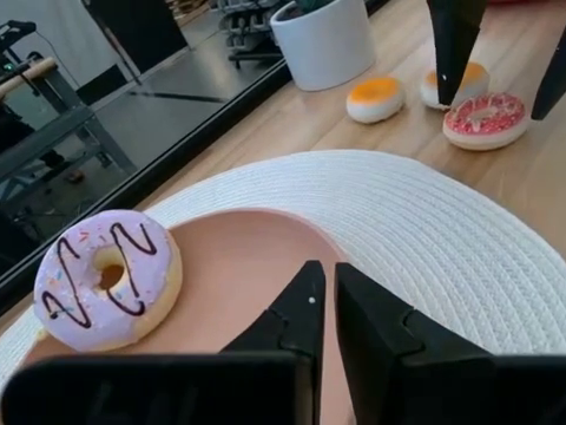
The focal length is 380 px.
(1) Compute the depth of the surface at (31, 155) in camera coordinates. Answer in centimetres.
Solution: I'd estimate 209.1 centimetres.
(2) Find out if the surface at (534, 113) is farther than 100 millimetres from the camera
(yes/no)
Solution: yes
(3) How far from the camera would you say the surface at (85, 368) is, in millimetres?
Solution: The depth is 36 millimetres.
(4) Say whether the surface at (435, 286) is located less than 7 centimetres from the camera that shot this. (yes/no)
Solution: no
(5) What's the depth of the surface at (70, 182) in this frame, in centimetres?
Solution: It's about 259.4 centimetres away.
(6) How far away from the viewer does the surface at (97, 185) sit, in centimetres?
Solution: That's 241.8 centimetres.
